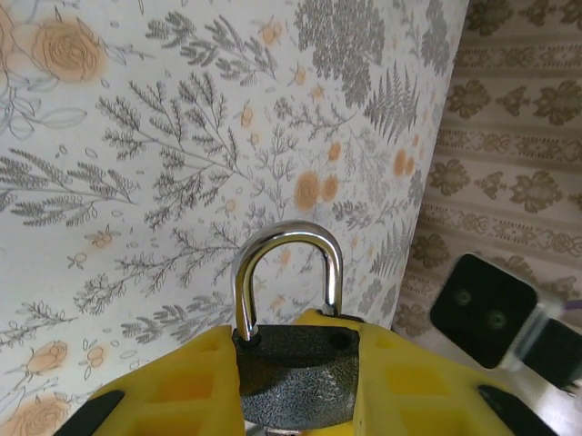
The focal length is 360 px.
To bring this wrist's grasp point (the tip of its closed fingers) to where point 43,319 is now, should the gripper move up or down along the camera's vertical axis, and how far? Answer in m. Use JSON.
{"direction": "down", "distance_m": 0.019}

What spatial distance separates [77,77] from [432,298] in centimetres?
65.4

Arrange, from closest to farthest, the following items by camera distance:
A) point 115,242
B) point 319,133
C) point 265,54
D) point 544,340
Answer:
point 544,340, point 115,242, point 265,54, point 319,133

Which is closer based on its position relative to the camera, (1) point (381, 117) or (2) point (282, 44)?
(2) point (282, 44)

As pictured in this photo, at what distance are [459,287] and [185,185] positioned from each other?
17.5cm

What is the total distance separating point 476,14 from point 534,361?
66.8 centimetres

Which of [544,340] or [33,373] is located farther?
[33,373]

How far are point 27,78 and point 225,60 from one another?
0.384 ft

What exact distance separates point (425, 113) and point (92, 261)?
0.497 m

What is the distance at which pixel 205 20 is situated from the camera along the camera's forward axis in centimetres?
21.9

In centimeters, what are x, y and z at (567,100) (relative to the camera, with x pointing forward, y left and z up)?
(54.2, -42.3, 18.3)

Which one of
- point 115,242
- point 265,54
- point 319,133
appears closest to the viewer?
point 115,242

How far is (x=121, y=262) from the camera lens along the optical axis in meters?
0.214

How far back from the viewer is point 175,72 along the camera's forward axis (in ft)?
0.693

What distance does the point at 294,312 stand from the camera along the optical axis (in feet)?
1.254

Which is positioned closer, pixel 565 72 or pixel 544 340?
pixel 544 340

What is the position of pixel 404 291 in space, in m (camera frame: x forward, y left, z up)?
(0.699, -0.218, -0.144)

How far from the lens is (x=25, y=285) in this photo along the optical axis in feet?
0.579

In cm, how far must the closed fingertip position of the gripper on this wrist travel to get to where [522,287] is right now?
11.4

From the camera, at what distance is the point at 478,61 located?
0.616 meters

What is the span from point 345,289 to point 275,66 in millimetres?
294

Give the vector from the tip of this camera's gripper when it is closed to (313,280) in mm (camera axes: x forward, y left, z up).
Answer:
(302, -19, -34)

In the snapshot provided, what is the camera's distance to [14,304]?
0.175 m

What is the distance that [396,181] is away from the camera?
0.512m

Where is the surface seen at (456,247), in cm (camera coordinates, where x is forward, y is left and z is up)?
(63.9, -29.5, -5.2)

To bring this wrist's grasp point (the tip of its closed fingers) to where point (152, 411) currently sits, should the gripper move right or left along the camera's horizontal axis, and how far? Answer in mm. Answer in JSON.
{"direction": "left", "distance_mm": 26}

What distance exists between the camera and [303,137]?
32.2 centimetres
